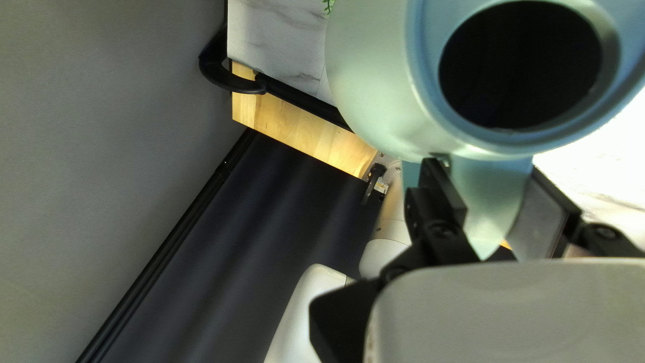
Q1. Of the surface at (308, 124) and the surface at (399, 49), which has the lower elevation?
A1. surface at (308, 124)

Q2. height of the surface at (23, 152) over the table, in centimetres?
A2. 31.0

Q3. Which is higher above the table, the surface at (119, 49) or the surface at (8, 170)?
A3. surface at (8, 170)

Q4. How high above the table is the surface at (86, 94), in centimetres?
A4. 22.5

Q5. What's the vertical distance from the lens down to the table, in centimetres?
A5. 40.2

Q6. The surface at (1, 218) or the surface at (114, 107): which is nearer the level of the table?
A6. surface at (114, 107)

